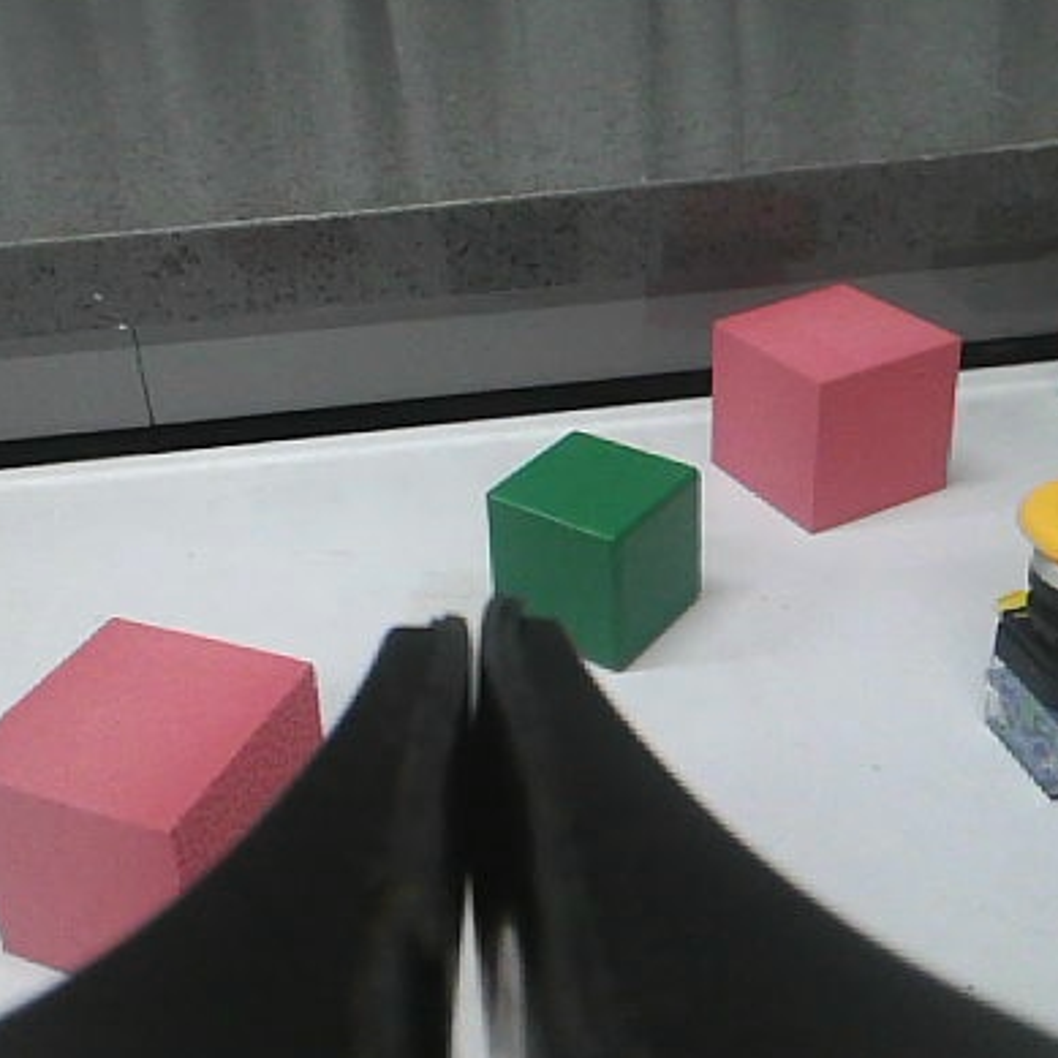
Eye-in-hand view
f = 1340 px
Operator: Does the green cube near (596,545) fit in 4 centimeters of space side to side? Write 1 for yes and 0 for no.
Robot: 0
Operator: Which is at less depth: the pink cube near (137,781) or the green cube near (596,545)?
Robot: The pink cube
